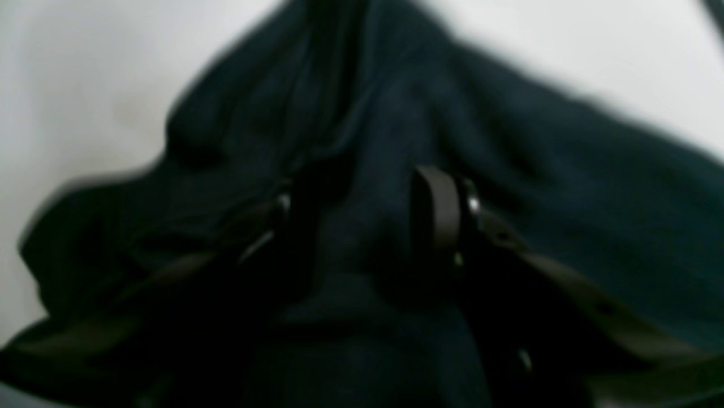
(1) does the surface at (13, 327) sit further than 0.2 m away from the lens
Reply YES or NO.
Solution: NO
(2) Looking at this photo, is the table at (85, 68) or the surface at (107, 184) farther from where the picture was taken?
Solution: The table at (85, 68)
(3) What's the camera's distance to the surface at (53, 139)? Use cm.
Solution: 12.9 cm
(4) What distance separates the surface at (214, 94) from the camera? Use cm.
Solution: 12.8 cm
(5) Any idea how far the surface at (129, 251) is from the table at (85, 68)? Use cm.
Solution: 9.8 cm
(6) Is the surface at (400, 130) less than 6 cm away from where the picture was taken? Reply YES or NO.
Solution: NO
